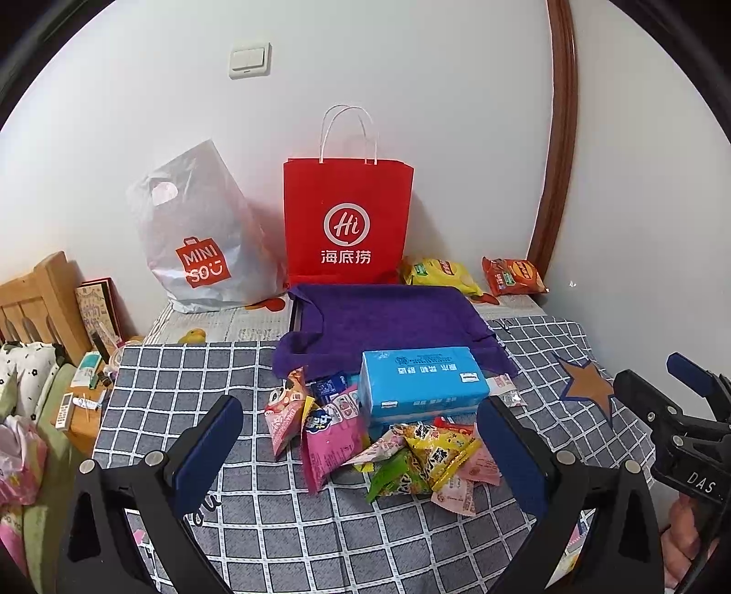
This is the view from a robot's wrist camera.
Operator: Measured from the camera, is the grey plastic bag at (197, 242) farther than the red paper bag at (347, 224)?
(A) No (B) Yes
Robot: A
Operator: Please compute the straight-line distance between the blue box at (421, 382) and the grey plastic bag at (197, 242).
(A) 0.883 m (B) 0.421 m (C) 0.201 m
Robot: B
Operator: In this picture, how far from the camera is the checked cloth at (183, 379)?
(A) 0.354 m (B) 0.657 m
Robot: A
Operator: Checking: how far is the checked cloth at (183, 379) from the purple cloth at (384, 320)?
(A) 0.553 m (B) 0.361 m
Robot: B
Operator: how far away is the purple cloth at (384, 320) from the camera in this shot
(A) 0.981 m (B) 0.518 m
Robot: B
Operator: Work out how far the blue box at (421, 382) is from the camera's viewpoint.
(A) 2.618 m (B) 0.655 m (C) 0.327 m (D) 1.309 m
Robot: C
